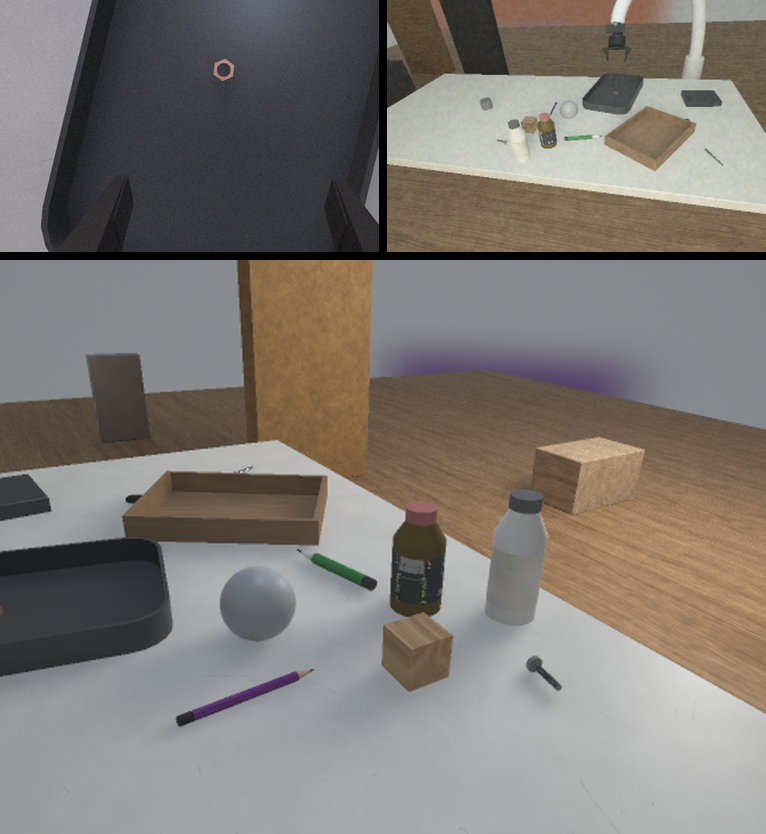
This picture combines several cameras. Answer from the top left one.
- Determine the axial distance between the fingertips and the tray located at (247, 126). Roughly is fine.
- 10 centimeters
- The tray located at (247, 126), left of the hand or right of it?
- right
